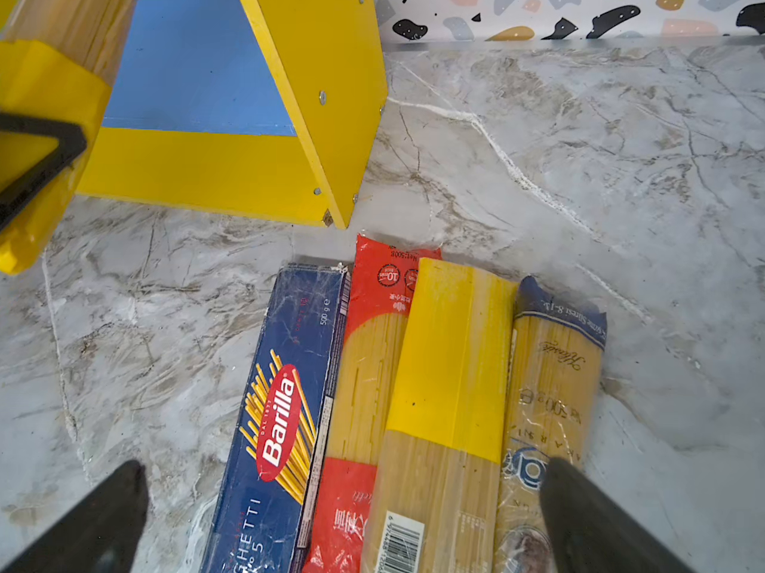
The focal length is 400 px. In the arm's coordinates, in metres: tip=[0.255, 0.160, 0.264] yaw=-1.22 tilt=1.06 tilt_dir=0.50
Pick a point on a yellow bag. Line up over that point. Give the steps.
Yellow bag: at (453, 354)
Going straight down, the gripper lands at: (421, 507)
Error right in the image ≈ 0.034 m
Error up in the image ≈ 0.094 m
Image right, in the arm's axes = (cos(yaw), sin(yaw)) = (cos(-1.22), sin(-1.22)) = (0.344, -0.939)
Image up, in the arm's axes = (-sin(yaw), cos(yaw)) = (0.939, 0.344)
Move = error right × image right + error up × image up = 0.034 × (0.344, -0.939) + 0.094 × (0.939, 0.344) = (0.100, 0.000) m
Goal = tip + move = (0.255, 0.160) + (0.100, 0.000) = (0.355, 0.160) m
Length of the move = √(0.100² + 0.000²) = 0.100 m
Lined up already (within 0.02 m)? 0.100 ≥ 0.02, so no
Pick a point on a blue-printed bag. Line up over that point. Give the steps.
Blue-printed bag: at (555, 375)
Going straight down, the gripper lands at: (421, 507)
Error right in the image ≈ 0.102 m
Error up in the image ≈ 0.075 m
Image right, in the arm's axes = (cos(yaw), sin(yaw)) = (cos(-1.22), sin(-1.22)) = (0.344, -0.939)
Image up, in the arm's axes = (-sin(yaw), cos(yaw)) = (0.939, 0.344)
Move = error right × image right + error up × image up = 0.102 × (0.344, -0.939) + 0.075 × (0.939, 0.344) = (0.106, -0.070) m
Goal = tip + move = (0.255, 0.160) + (0.106, -0.070) = (0.361, 0.090) m
Length of the move = √(0.106² + (-0.070)²) = 0.127 m
Lined up already (within 0.02 m)? 0.127 ≥ 0.02, so no
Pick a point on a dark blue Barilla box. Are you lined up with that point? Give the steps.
Dark blue Barilla box: at (283, 422)
Going straight down, the gripper lands at: (421, 507)
Error right in the image ≈ -0.106 m
Error up in the image ≈ 0.057 m
Image right, in the arm's axes = (cos(yaw), sin(yaw)) = (cos(-1.22), sin(-1.22)) = (0.344, -0.939)
Image up, in the arm's axes = (-sin(yaw), cos(yaw)) = (0.939, 0.344)
Move = error right × image right + error up × image up = -0.106 × (0.344, -0.939) + 0.057 × (0.939, 0.344) = (0.017, 0.119) m
Goal = tip + move = (0.255, 0.160) + (0.017, 0.119) = (0.272, 0.279) m
Length of the move = √(0.017² + 0.119²) = 0.120 m
Lined up (within 0.02 m)? 0.120 ≥ 0.02, so no
